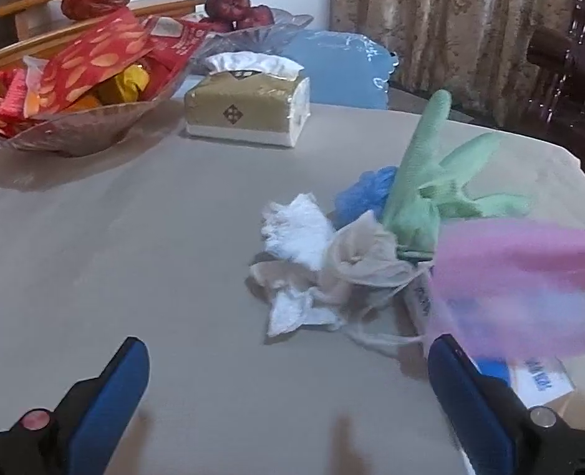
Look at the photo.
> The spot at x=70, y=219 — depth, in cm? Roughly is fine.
Somewhere near 28cm.
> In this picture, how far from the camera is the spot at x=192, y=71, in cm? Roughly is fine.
The depth is 39cm.
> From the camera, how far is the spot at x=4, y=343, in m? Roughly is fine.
0.19m or so.
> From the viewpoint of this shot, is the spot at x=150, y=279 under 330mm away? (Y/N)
Y.
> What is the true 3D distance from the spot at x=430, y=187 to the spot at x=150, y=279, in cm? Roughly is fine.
~19cm
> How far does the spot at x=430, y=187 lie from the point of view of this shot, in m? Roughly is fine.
The camera is 0.22m from the spot at x=430, y=187.
